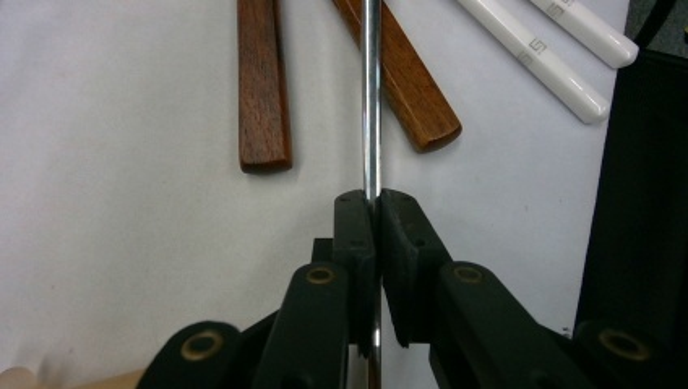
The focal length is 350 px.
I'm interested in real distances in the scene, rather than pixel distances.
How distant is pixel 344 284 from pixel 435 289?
2.0 cm

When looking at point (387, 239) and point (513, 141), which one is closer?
point (387, 239)

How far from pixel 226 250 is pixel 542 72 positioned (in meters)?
0.121

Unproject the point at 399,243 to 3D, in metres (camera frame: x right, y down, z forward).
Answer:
(0.012, 0.011, 0.078)

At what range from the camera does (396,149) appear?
118 millimetres

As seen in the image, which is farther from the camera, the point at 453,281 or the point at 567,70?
the point at 567,70

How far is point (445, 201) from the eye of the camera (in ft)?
0.377

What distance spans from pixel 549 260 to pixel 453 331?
2.67 inches

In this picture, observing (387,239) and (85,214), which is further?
(85,214)

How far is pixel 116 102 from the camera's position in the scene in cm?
12.0

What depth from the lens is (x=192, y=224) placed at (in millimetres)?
113

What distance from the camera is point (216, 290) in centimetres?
10.9

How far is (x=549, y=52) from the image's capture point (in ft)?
0.386

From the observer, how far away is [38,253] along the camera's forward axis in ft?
0.362

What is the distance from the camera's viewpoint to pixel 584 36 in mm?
123

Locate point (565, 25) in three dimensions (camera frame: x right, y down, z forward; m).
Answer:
(0.079, -0.061, 0.125)

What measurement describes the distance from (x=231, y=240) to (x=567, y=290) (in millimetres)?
107

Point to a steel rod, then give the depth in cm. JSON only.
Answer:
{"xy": [372, 98], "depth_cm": 11.1}
